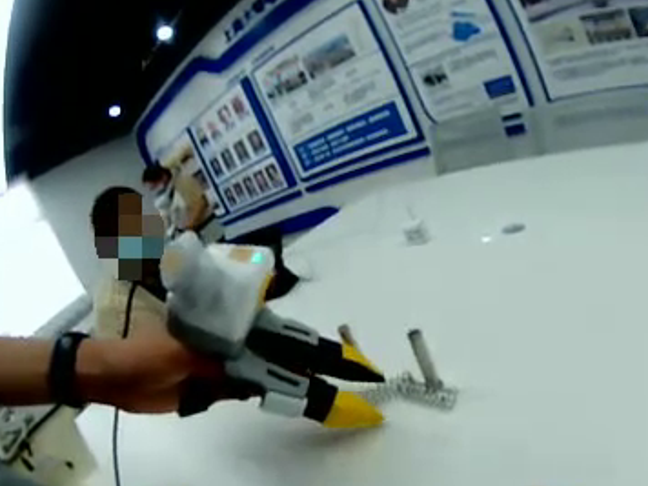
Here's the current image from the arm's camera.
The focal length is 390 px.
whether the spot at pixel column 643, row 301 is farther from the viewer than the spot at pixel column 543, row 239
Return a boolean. false
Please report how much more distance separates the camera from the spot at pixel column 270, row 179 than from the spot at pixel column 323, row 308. 110.1 inches
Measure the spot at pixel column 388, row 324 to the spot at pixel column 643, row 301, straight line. 11.0 inches
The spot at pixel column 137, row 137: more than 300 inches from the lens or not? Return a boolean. false
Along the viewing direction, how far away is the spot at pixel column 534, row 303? 13.3 inches
